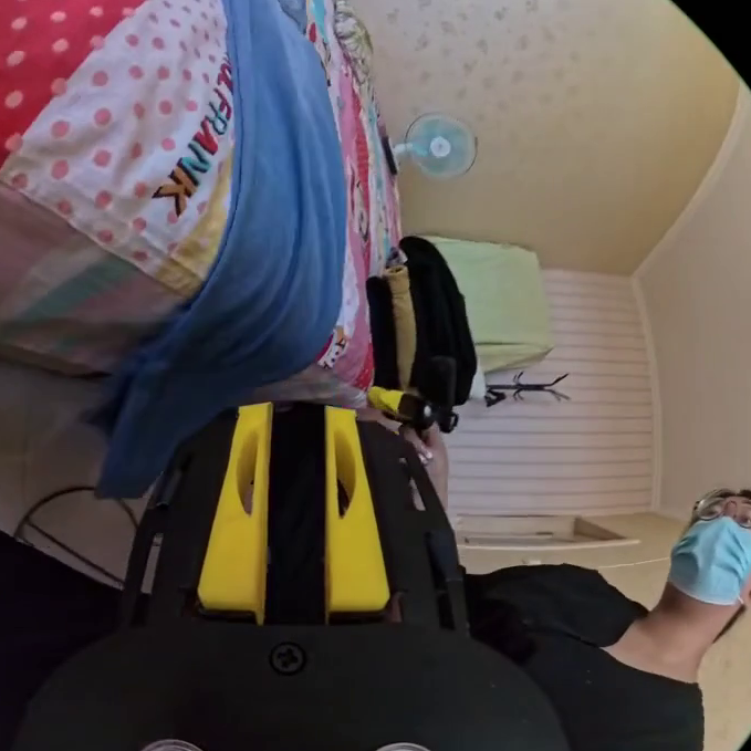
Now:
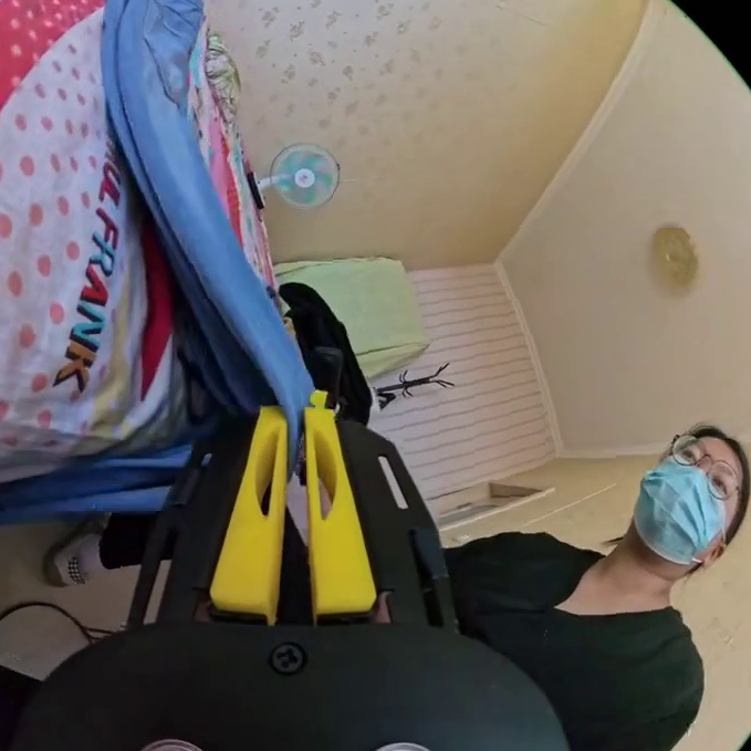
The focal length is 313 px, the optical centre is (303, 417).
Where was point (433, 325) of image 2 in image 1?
[558, 331]
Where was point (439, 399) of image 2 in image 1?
[550, 412]
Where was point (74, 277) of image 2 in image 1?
[190, 123]
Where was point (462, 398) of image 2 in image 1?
[573, 417]
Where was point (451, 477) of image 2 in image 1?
[542, 499]
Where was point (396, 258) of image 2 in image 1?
[531, 250]
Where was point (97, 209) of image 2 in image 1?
[215, 88]
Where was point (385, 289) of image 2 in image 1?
[515, 281]
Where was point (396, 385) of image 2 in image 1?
[509, 385]
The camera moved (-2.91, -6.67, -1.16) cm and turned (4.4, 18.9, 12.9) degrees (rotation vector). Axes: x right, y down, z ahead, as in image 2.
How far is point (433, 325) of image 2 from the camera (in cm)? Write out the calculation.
In image 1: (558, 331)
Lens distortion: too large to triangulate
Estimated depth ≈ 255.3 cm
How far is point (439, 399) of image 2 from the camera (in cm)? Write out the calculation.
In image 1: (550, 412)
Lens distortion: too large to triangulate
Estimated depth ≈ 249.1 cm
